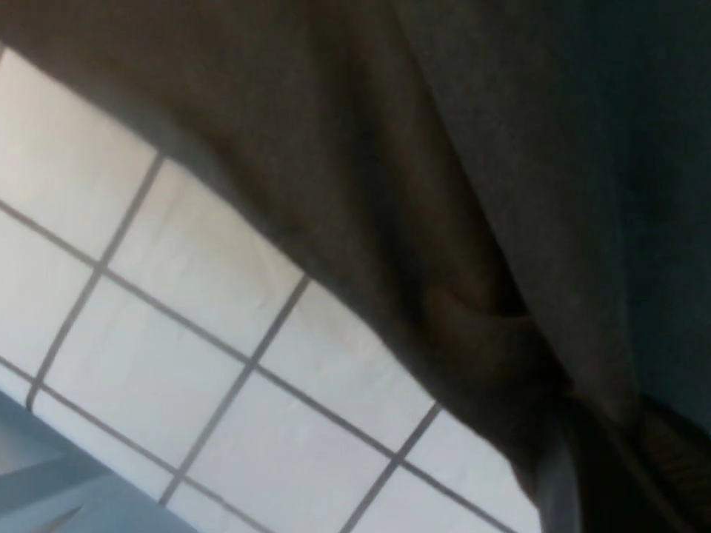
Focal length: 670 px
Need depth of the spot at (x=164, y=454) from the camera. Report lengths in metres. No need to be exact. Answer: 0.19 metres
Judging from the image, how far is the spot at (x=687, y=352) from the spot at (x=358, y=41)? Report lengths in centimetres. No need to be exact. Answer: 11 centimetres
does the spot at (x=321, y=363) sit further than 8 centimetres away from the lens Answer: Yes
